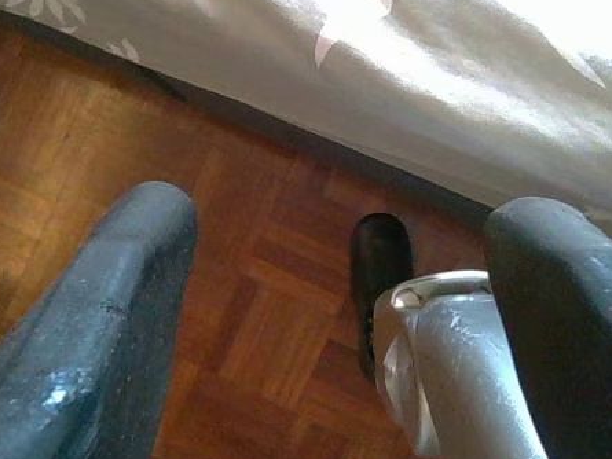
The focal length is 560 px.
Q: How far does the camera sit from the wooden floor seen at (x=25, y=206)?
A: Around 693 millimeters
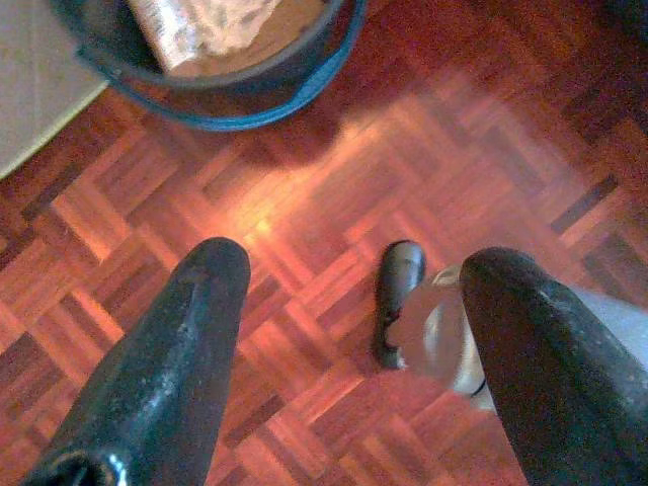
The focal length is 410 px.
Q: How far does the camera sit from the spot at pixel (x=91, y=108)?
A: Around 626 millimeters
